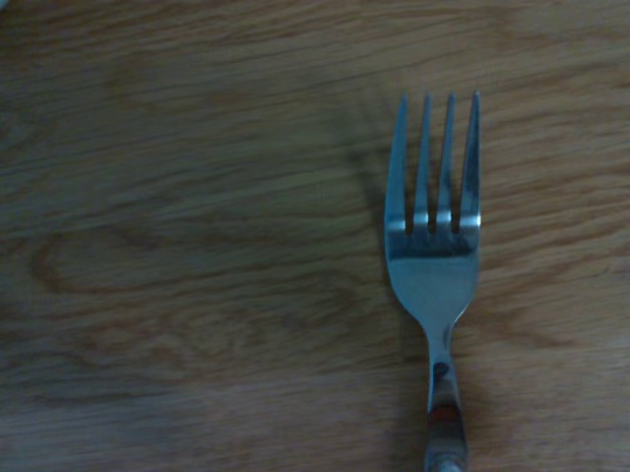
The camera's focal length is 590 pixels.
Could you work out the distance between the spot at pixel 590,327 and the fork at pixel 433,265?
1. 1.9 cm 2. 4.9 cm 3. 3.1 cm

2

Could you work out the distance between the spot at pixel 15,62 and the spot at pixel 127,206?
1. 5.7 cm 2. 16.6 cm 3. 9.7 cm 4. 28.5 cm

1

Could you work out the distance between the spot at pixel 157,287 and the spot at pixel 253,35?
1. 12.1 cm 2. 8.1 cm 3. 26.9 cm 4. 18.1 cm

2

